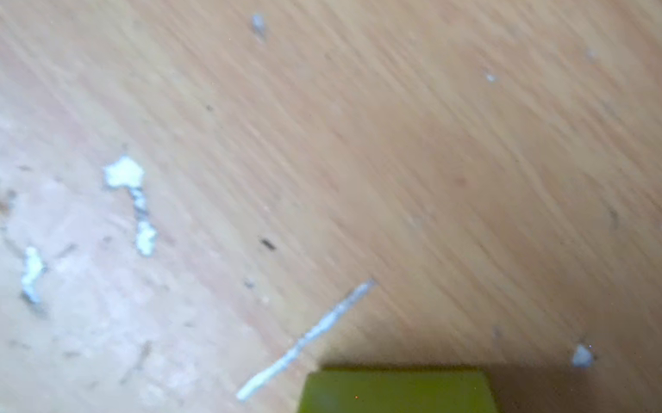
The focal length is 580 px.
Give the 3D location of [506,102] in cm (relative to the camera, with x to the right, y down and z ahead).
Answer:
(3.0, -1.6, 9.5)

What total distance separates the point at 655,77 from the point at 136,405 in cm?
10.6

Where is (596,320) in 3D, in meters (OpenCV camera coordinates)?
(0.047, 0.019, 0.099)

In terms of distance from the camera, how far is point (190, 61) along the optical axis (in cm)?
10.0

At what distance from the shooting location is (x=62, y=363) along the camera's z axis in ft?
0.36

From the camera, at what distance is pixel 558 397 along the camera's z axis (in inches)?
4.02

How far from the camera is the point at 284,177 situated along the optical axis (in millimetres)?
101

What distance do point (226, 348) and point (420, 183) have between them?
4.5 centimetres

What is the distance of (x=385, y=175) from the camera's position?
0.10 m

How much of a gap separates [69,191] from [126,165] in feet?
0.04

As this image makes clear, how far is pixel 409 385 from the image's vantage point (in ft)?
0.32

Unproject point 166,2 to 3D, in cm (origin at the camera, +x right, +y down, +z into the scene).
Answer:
(-2.7, -3.2, 9.9)

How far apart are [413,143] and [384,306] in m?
0.03

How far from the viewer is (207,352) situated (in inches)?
4.24

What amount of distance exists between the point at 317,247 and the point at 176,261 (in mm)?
25

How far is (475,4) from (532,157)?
0.084ft

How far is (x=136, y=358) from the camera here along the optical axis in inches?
4.30

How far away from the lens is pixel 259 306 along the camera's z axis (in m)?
0.10
